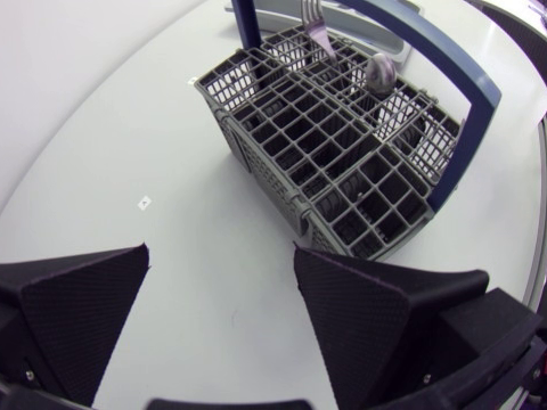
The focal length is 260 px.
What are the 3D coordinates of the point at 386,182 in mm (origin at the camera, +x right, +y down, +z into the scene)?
(75, -13, 157)

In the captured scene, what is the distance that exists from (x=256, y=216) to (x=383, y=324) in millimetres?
243

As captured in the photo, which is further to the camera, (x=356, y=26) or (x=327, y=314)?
(x=356, y=26)

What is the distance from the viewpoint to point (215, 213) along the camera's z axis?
0.295 m

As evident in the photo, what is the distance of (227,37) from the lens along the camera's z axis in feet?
1.452

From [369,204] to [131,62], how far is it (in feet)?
1.961

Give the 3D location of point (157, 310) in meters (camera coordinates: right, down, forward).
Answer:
(-0.127, 0.124, 0.257)

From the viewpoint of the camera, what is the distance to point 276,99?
19.4 centimetres

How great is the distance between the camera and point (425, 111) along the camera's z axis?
0.171 metres

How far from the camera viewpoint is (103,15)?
0.368 meters

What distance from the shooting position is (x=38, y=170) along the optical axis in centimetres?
38.4

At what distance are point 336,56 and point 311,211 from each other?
150mm

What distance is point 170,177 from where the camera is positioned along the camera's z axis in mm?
324

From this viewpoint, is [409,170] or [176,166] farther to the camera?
[176,166]

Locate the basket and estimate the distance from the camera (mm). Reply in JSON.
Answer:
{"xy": [353, 154], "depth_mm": 174}

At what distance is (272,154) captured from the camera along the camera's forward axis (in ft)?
0.604

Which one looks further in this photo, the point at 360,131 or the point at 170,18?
the point at 170,18

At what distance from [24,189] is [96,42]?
38.3 cm
